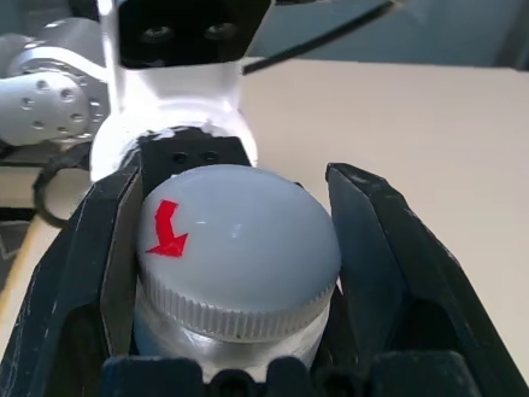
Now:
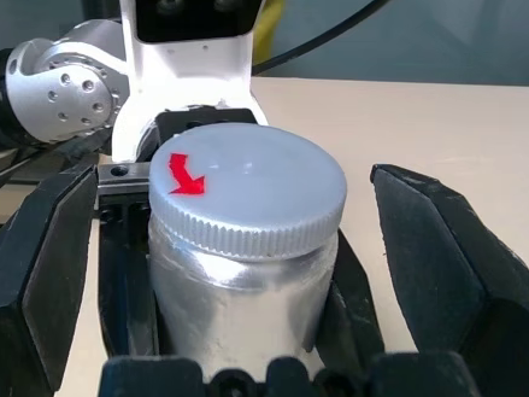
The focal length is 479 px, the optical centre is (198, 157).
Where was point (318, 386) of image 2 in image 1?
on the gripper
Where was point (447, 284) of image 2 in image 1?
on the gripper
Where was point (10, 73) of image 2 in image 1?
out of view
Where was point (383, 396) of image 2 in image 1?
on the gripper
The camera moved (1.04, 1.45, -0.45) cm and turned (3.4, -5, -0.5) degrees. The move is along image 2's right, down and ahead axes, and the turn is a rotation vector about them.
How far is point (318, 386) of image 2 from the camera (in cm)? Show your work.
Same point in image 1: it moves with the camera, so can't triangulate
Depth by eye ≈ 6.0 cm
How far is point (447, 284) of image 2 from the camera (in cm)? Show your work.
Same point in image 1: it moves with the camera, so can't triangulate
Depth by eye ≈ 8.8 cm
